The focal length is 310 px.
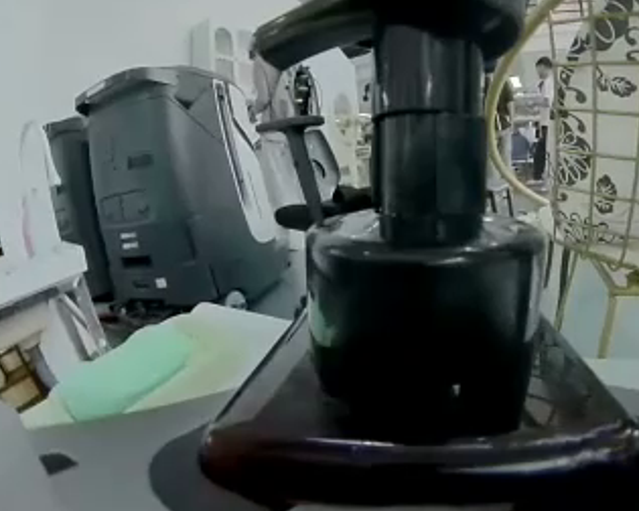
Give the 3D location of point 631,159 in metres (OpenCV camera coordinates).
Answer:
(0.222, -0.071, 0.138)

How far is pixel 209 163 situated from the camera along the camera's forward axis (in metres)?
1.250

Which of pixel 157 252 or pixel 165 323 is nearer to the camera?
pixel 165 323

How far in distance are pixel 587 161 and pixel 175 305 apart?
1333mm

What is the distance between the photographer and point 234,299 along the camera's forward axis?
4.296 feet

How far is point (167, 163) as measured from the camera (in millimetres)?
1109

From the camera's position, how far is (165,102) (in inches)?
41.90

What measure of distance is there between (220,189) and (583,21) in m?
1.315

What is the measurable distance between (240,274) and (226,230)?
19.4cm

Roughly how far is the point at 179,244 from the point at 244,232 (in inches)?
12.19

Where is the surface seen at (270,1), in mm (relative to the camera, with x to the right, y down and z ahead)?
(-728, -2671, 2827)

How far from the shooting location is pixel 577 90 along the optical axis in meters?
0.151

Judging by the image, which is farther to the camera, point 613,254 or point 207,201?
point 207,201

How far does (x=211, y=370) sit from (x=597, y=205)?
319 millimetres

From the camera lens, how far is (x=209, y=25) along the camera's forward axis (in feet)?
7.132

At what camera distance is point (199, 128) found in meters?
1.194

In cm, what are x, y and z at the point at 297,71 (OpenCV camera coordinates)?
(-20.0, -113.2, 179.9)

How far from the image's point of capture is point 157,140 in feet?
3.580

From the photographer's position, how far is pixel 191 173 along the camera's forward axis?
1.174 meters

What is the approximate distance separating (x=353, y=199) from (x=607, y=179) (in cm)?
68.7
